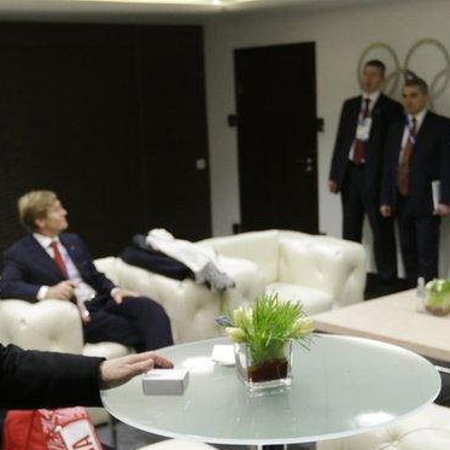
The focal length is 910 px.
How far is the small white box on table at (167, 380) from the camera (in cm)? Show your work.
Endpoints: (141, 382), (186, 382)
Real size ≈ 9.3 cm
Size in pixels = 186 - 141 = 45 px
Distance = focal length · real size / size in pixels = 910 · 9.3 / 45 = 188.1 cm
